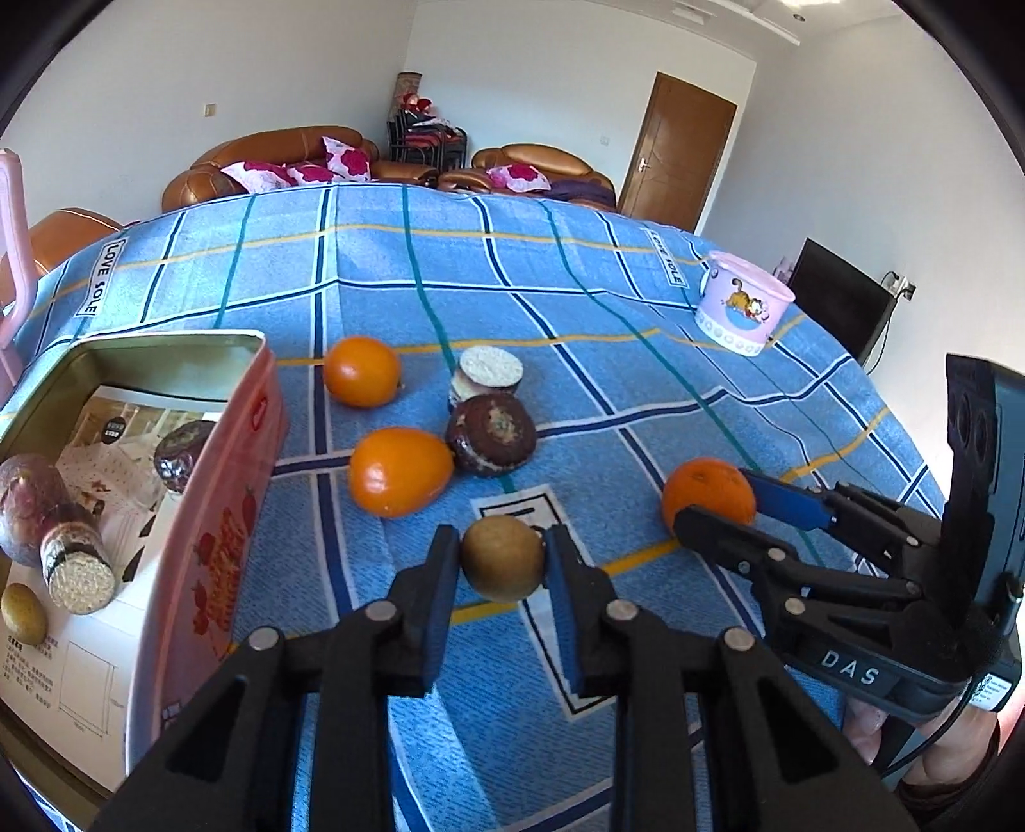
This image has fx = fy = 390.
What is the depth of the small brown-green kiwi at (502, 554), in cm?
11.8
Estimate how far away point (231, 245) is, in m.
0.250
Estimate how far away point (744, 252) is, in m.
2.733
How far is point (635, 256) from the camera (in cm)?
40.0
